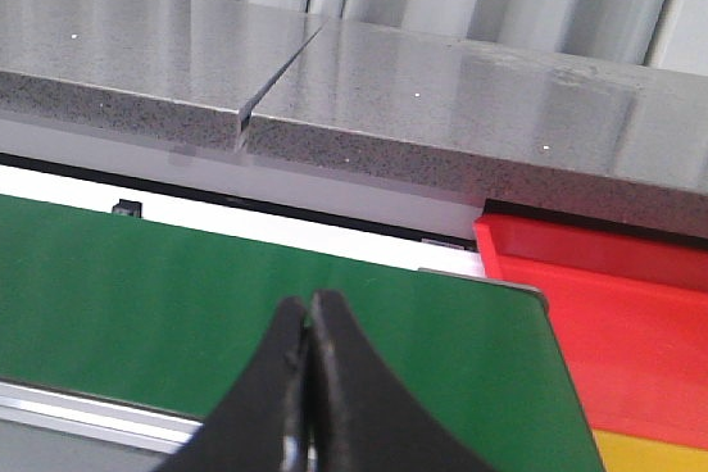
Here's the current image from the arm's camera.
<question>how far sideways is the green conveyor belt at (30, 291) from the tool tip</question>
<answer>Left by 14.1 centimeters.</answer>
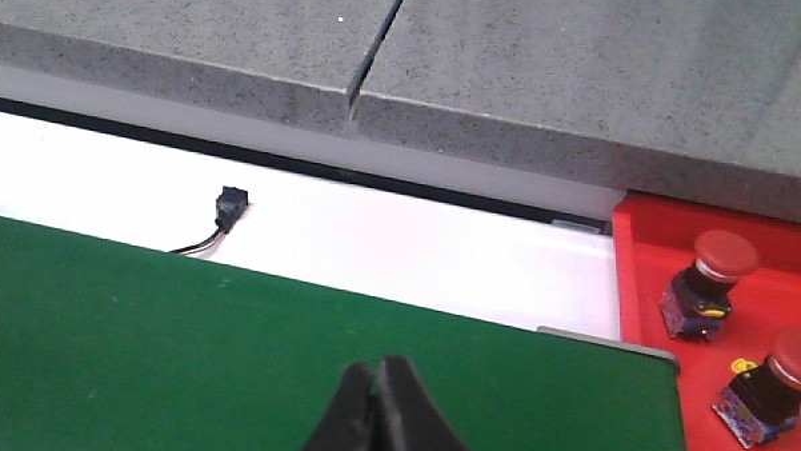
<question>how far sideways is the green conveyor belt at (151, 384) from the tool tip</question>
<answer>Left by 11.3 centimeters.</answer>
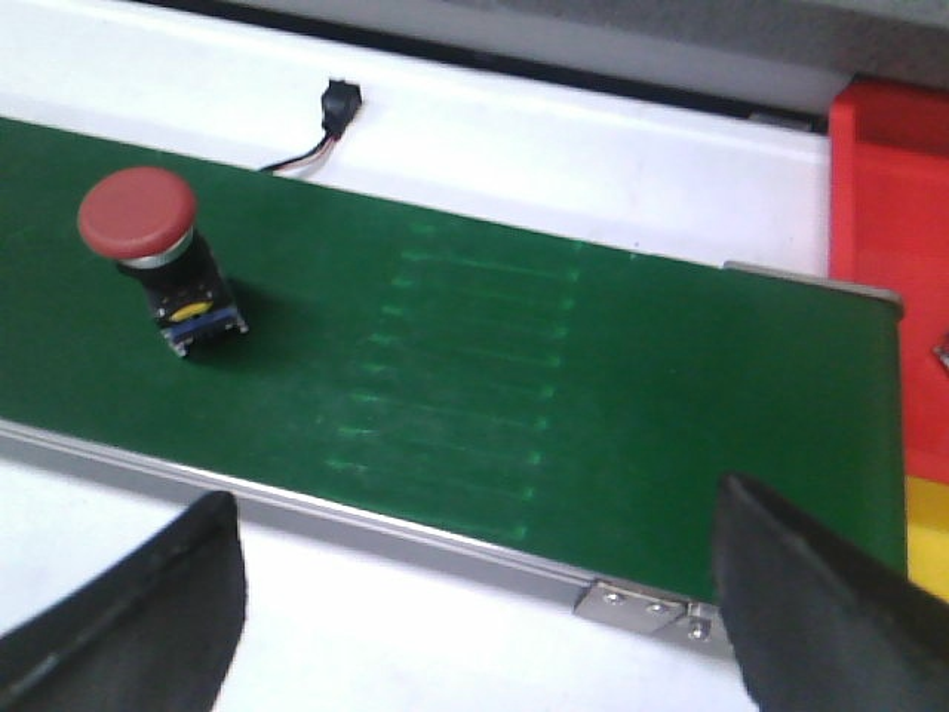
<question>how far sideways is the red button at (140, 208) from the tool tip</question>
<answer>Left by 11.5 centimeters.</answer>
